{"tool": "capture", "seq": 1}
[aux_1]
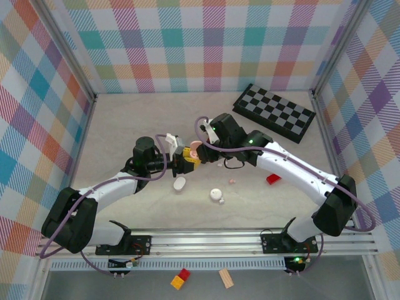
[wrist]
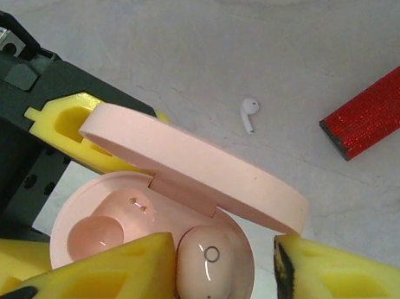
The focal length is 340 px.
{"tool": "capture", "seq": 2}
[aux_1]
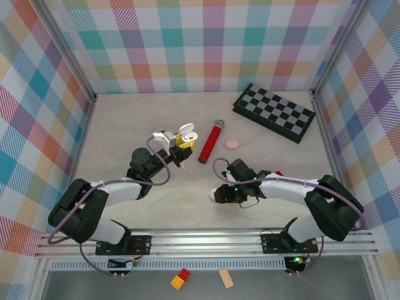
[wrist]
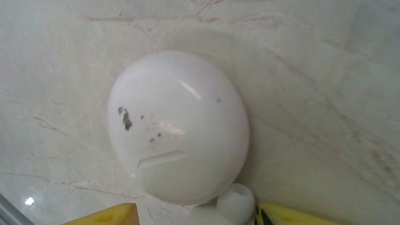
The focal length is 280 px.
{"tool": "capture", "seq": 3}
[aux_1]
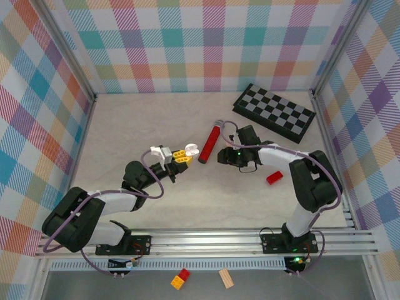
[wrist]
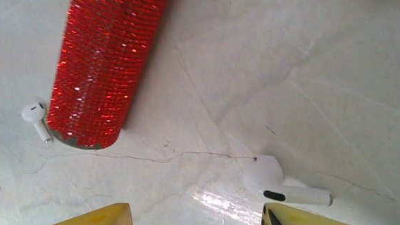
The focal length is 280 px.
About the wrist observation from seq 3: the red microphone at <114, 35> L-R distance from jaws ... 3 centimetres left
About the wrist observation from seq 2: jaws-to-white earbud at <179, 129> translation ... 0 centimetres left; 4 centimetres up; 0 centimetres back
